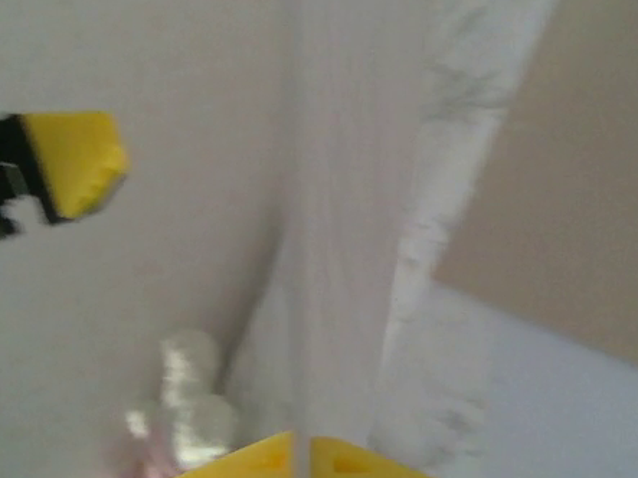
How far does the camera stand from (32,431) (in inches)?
28.31

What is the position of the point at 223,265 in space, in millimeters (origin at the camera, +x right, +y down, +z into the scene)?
(-137, 39, 813)

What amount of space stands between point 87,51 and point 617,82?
22.85 inches

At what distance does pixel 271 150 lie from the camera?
821mm

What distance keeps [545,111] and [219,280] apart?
49.6 cm

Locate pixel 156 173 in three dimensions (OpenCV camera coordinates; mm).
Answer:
(-217, -87, 749)

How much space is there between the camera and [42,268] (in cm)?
69.9

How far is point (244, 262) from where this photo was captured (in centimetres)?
82.6

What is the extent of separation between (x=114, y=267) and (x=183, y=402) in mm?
200

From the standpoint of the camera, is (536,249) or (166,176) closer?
(536,249)

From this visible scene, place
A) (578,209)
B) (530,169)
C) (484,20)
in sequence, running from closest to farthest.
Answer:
(578,209) < (530,169) < (484,20)

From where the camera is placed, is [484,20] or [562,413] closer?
[562,413]

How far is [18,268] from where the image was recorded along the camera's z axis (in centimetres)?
68.5

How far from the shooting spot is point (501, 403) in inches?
16.55

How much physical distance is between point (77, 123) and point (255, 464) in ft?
0.794

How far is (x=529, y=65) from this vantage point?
1.723ft

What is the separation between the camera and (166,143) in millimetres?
750

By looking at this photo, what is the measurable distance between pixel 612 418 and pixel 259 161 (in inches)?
22.80

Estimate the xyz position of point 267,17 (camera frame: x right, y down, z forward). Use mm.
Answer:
(-73, -308, 791)

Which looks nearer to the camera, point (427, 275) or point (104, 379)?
point (427, 275)

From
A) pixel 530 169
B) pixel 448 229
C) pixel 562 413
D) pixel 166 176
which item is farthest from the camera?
pixel 166 176

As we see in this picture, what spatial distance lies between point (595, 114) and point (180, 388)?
0.541 metres

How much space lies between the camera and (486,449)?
16.40 inches
